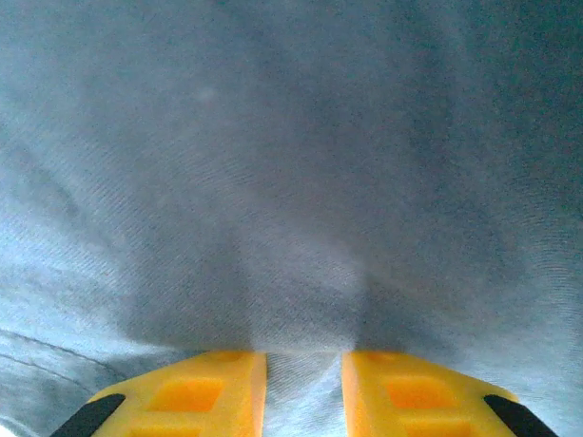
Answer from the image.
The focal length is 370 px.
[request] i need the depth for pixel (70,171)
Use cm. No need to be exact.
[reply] 7 centimetres
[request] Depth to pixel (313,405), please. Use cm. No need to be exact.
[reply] 10 centimetres
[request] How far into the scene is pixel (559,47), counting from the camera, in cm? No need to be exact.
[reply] 6 centimetres
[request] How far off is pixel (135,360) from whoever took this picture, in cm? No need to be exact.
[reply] 9 centimetres
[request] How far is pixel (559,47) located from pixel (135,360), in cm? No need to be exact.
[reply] 11 centimetres
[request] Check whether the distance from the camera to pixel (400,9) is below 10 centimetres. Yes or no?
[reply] yes
